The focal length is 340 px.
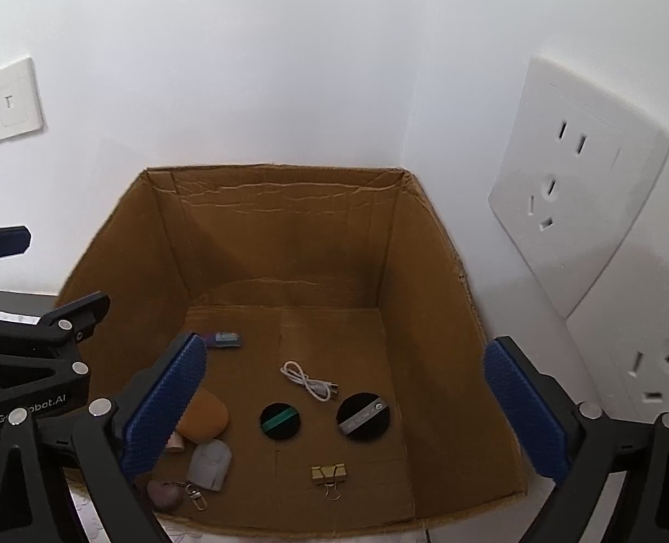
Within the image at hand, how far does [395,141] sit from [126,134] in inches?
10.89

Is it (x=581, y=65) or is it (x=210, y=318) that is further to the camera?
(x=210, y=318)

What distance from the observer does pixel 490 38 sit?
14.6cm

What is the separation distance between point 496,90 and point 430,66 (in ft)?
0.357

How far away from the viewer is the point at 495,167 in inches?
6.62

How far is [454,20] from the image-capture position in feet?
0.594

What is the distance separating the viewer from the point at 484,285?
19.3cm

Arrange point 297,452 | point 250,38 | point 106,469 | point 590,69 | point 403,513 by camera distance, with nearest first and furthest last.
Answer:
1. point 106,469
2. point 590,69
3. point 250,38
4. point 403,513
5. point 297,452

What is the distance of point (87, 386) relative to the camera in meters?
0.103

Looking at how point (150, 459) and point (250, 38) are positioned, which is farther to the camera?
point (250, 38)

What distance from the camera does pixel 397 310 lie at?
36.0 centimetres

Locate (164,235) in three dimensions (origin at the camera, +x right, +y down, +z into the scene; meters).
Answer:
(-0.192, -0.037, 0.347)

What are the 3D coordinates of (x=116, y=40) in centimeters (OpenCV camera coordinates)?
(-20.2, -20.2, 20.5)

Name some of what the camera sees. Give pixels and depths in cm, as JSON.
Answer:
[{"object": "orange rounded pouch", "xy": [203, 420], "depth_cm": 32.0}, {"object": "open brown cardboard box", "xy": [430, 272], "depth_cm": 26.1}]

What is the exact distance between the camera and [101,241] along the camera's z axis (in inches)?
9.06

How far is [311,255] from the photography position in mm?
388

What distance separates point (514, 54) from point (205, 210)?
313 millimetres

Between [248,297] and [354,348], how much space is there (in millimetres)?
151
